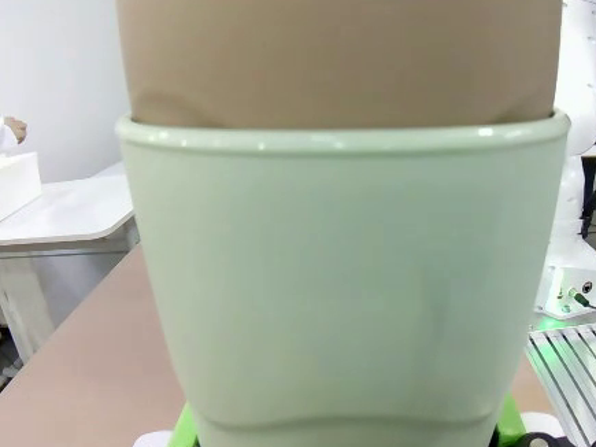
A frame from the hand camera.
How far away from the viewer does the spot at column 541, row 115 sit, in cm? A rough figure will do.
approx. 6 cm
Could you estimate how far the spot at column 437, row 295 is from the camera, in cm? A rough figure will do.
approx. 7 cm
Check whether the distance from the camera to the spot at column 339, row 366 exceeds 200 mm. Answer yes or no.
no
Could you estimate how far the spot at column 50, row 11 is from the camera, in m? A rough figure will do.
approx. 2.02 m
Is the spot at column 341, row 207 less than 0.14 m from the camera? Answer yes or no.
yes
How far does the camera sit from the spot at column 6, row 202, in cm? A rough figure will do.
approx. 129 cm
